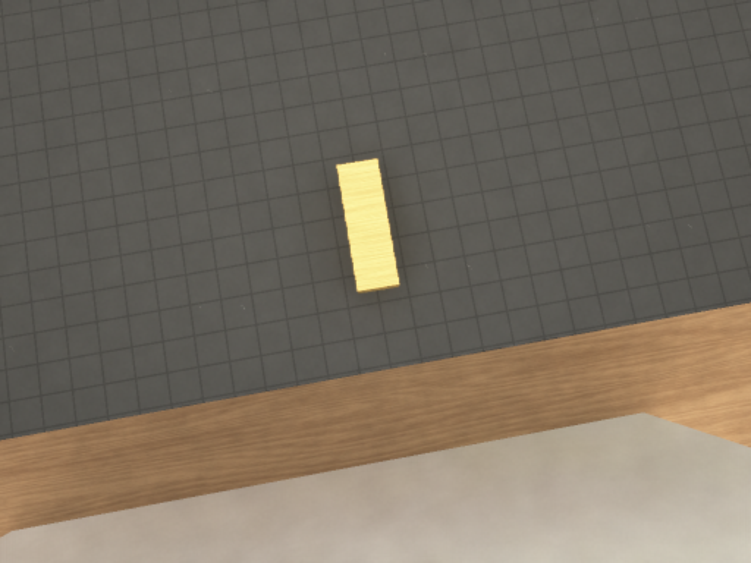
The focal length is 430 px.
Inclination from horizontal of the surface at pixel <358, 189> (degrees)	0 deg
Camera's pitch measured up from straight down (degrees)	6 deg
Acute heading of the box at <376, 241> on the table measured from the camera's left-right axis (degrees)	80 deg
